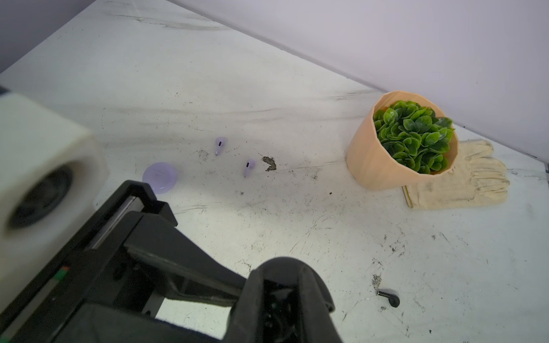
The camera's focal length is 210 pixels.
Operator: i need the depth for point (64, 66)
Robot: 40.7 centimetres
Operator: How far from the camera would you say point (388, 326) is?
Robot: 31.9 centimetres
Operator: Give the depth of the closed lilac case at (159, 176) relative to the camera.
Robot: 33.7 centimetres
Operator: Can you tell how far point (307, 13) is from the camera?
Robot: 42.9 centimetres
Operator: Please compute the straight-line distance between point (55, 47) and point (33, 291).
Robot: 55.9 centimetres
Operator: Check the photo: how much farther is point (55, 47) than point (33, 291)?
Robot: 33.1 centimetres
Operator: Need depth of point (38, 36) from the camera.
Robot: 42.5 centimetres
